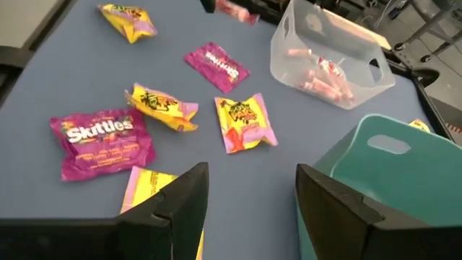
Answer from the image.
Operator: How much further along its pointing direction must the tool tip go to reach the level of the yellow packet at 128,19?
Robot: 23.9 cm
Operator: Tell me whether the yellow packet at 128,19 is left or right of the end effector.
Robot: left
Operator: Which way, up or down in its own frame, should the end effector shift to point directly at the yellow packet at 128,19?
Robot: up
